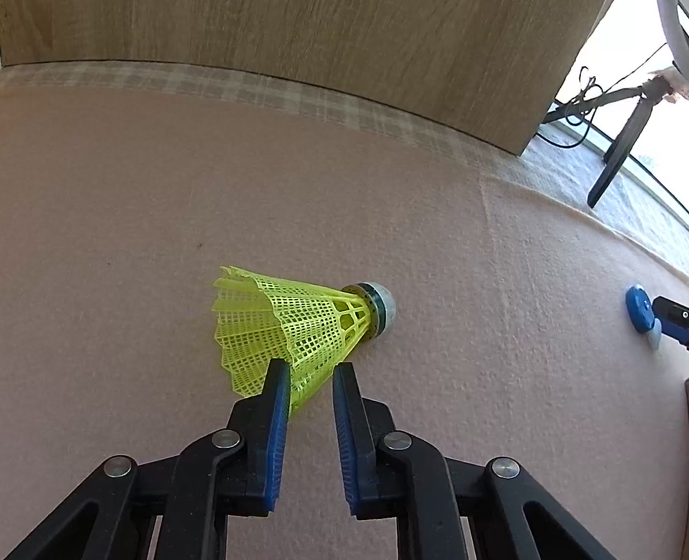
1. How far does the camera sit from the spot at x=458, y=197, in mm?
248 millimetres, roughly.
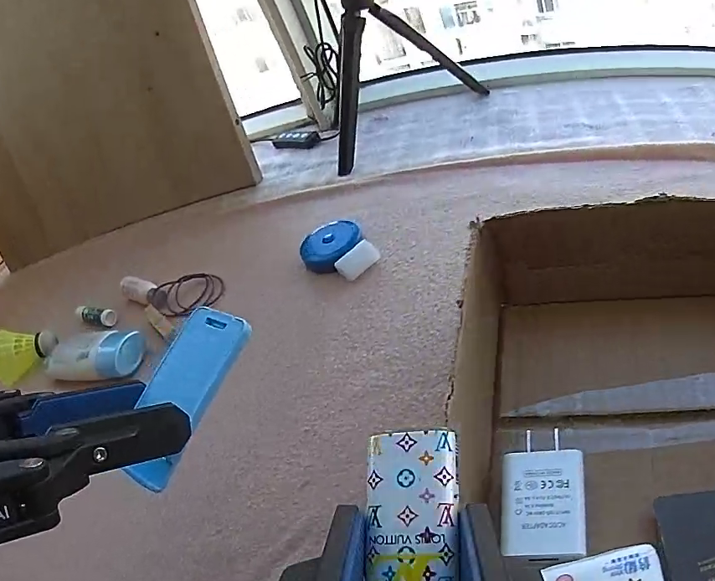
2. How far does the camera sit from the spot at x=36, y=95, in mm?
556 millimetres, roughly.
